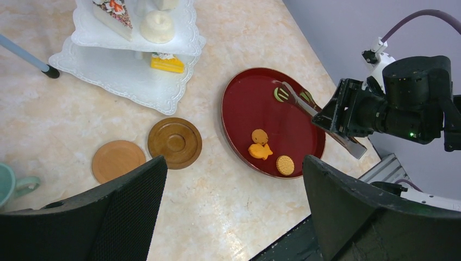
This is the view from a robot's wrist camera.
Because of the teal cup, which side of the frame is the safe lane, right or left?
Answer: Right
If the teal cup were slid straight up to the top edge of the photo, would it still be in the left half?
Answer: Yes
